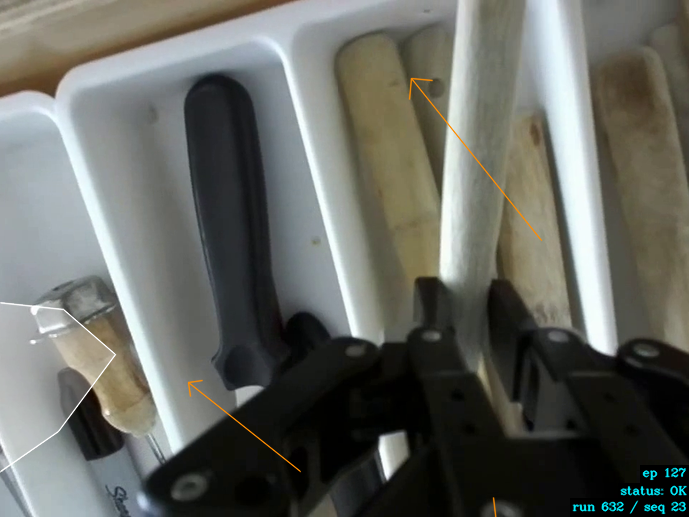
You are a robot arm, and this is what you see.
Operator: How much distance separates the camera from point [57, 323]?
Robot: about 24.8 cm
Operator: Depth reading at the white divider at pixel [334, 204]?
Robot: about 20.3 cm
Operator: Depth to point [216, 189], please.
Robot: about 22.4 cm
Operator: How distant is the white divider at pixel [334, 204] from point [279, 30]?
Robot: about 6.5 cm
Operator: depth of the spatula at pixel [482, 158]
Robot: about 14.2 cm
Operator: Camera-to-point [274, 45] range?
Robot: about 19.2 cm
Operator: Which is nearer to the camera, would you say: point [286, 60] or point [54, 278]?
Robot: point [286, 60]
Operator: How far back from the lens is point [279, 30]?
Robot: about 18.8 cm
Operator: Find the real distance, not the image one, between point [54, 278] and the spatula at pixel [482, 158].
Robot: about 23.4 cm
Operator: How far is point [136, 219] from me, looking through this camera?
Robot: about 23.6 cm
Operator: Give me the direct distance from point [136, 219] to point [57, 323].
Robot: about 6.3 cm
